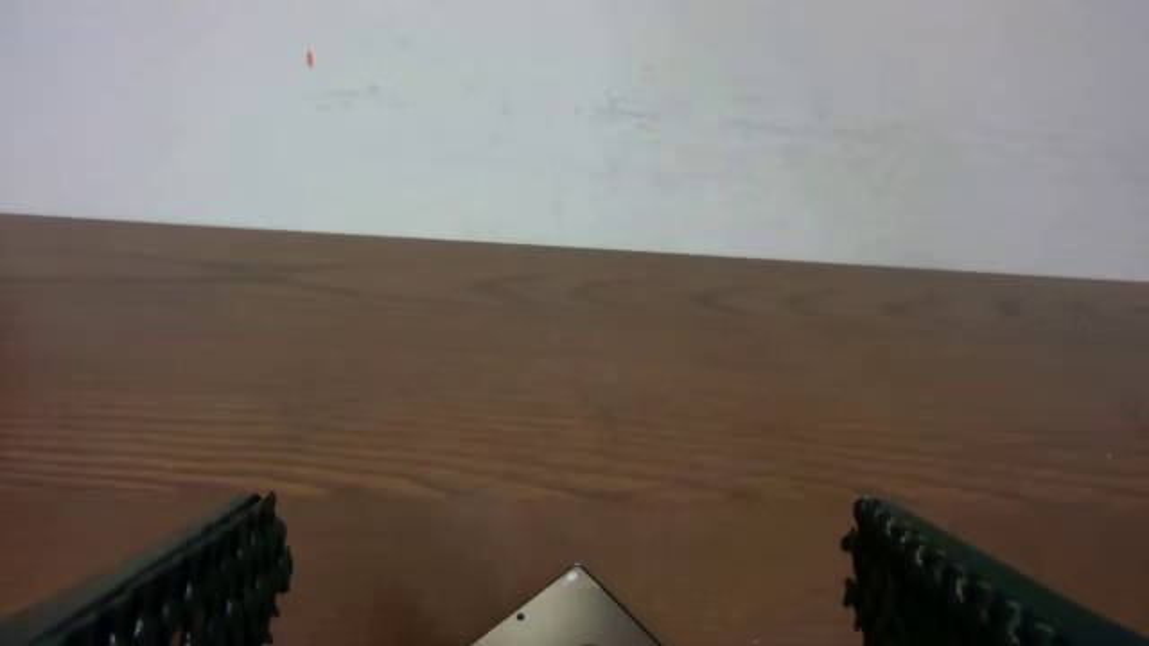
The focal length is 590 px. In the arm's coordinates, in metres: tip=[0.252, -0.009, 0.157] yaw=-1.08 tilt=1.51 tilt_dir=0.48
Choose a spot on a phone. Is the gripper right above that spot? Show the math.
Phone: pixel (571, 616)
Where the gripper would land: below the picture
Error right in the picture ≈ 0.013 m
Error up in the picture ≈ 0.090 m
Picture right, in the arm's axes = (cos(yaw), sin(yaw)) = (cos(-1.08), sin(-1.08)) = (0.471, -0.882)
Picture up, in the arm's axes = (-sin(yaw), cos(yaw)) = (0.882, 0.471)
Move = error right × picture right + error up × picture up = 0.013 × (0.471, -0.882) + 0.090 × (0.882, 0.471) = (0.086, 0.031) m
Goal = tip + move = (0.252, -0.009) + (0.086, 0.031) = (0.338, 0.022) m
Length of the move = √(0.086² + 0.031²) = 0.091 m
Lined up (within 0.02 m)? 0.091 ≥ 0.02, so no
